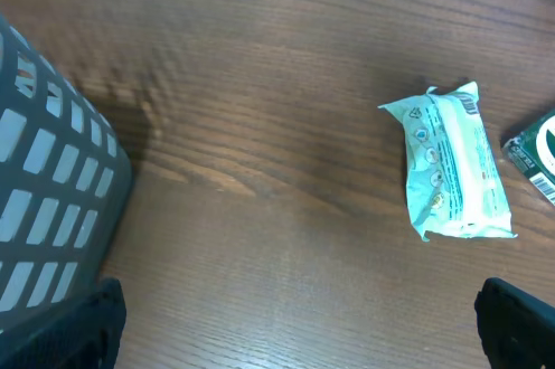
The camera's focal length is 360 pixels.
Quick sanity check: is the pale green packet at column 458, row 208 closer than 26 cm to the end effector tips?
(1) No (2) Yes
Answer:
2
